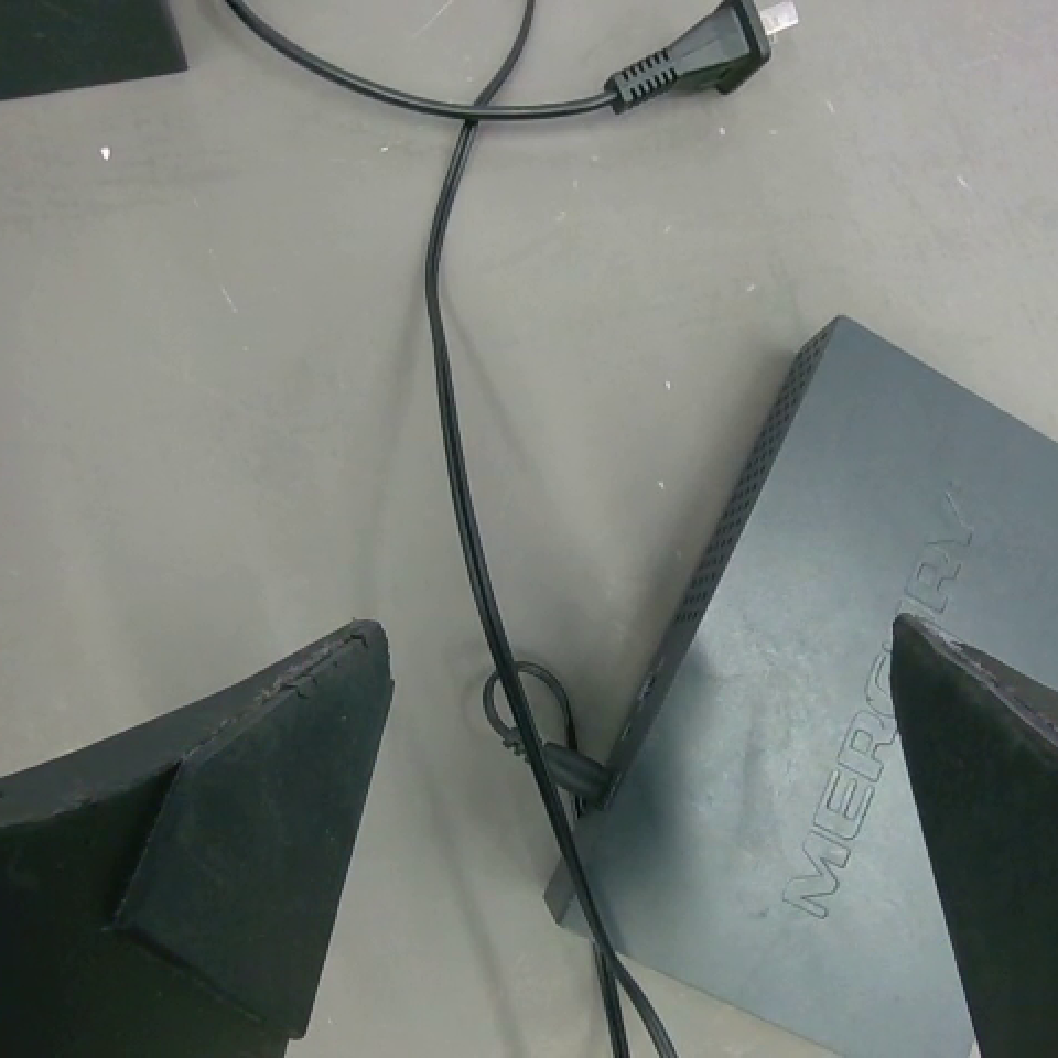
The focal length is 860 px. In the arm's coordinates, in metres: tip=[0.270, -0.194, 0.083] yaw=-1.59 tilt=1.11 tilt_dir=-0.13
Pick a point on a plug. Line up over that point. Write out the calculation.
Plug: pixel (724, 49)
Spot straight below the gripper: (579, 668)
Gap right in the image ≈ 0.031 m
Gap up in the image ≈ 0.160 m
Image right, in the arm's axes = (cos(yaw), sin(yaw)) = (cos(-1.59), sin(-1.59)) = (-0.019, -1.000)
Image up, in the arm's axes = (-sin(yaw), cos(yaw)) = (1.000, -0.019)
Move = gap right · image right + gap up · image up = 0.031 · (-0.019, -1.000) + 0.160 · (1.000, -0.019) = (0.159, -0.034) m
Goal = tip + move = (0.270, -0.194) + (0.159, -0.034) = (0.429, -0.228) m
Distance to move = √(0.159² + (-0.034)²) = 0.163 m
Lined up before moving (within 0.02 m)? 0.163 ≥ 0.02, so no
